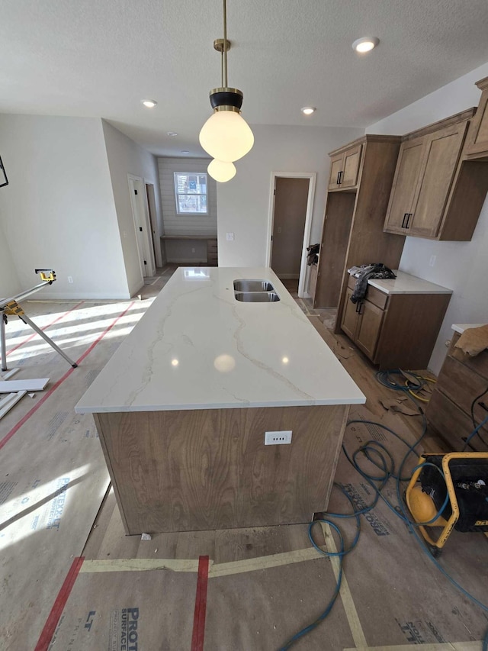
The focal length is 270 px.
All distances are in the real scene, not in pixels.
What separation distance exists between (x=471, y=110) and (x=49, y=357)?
14.5ft

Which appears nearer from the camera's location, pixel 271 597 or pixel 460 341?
pixel 271 597

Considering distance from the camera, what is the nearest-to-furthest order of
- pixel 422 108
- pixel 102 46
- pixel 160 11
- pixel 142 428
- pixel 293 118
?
pixel 142 428, pixel 160 11, pixel 102 46, pixel 422 108, pixel 293 118

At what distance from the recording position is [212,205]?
739cm

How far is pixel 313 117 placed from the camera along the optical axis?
361 centimetres

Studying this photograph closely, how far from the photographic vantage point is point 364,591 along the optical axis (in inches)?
48.6

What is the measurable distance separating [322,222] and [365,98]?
1.56m

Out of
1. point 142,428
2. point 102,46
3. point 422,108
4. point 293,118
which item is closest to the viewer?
point 142,428

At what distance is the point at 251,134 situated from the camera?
4.54 ft

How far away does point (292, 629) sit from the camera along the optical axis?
112cm

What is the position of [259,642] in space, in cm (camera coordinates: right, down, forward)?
(6, 126, 108)

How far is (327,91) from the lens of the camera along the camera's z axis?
2760 mm

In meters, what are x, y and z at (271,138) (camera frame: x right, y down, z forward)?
(0.41, -2.80, 4.06)

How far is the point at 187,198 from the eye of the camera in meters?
7.36

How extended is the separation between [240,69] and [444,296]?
2746mm

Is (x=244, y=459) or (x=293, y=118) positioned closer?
(x=244, y=459)

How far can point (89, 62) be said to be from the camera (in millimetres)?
2266

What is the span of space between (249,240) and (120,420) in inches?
156

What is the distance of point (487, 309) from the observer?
2.21 metres

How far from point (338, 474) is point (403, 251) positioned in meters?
2.70

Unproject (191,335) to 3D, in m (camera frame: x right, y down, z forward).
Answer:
(-0.30, 0.06, 1.54)

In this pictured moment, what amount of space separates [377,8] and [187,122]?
3.01m

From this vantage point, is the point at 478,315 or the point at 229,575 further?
the point at 478,315
